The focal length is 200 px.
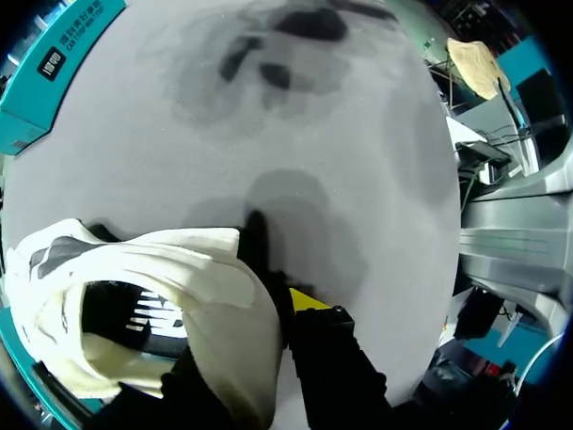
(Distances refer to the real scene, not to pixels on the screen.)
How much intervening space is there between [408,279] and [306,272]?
120 mm

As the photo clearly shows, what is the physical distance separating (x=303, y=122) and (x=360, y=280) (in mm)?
156

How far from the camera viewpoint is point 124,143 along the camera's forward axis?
0.144 meters

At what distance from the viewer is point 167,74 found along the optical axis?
0.150m

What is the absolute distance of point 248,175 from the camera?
0.526 feet

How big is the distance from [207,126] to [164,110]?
0.185 ft

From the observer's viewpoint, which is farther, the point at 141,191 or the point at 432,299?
the point at 432,299

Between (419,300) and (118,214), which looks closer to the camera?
(118,214)

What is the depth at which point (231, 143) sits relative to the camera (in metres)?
0.159

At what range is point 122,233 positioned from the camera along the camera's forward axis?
5.65 inches

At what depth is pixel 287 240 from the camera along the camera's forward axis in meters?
0.164

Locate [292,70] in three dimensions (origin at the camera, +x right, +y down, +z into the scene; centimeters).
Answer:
(0.7, -15.0, 16.7)

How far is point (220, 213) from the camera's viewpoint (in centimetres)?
15.7

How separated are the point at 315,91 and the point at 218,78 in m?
0.098

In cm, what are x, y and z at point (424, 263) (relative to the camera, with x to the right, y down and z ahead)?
(15.9, 5.5, 18.3)

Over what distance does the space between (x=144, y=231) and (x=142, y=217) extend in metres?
0.013

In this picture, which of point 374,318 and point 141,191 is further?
point 374,318

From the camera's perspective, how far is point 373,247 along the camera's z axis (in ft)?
0.570

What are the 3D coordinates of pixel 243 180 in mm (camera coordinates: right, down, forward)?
(-36, -29, 160)

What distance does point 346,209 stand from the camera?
17.1 cm

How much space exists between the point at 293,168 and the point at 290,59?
12.9cm
